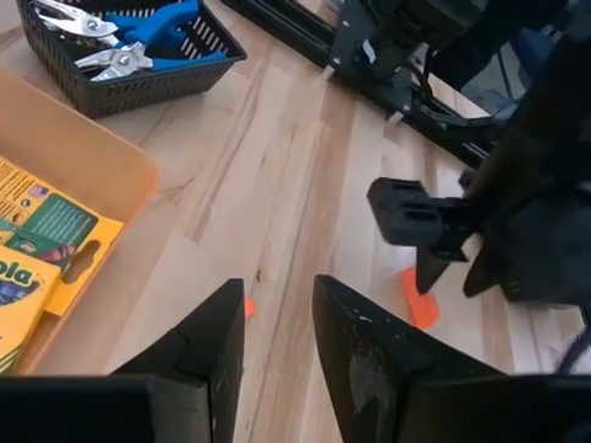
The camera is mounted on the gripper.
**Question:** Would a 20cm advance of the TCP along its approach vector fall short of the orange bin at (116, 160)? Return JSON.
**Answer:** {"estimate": false}

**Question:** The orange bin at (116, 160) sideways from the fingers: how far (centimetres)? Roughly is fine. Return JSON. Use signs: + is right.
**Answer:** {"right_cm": -9}

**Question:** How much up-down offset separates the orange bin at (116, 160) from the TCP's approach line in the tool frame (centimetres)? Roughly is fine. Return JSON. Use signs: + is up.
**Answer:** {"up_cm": 1}

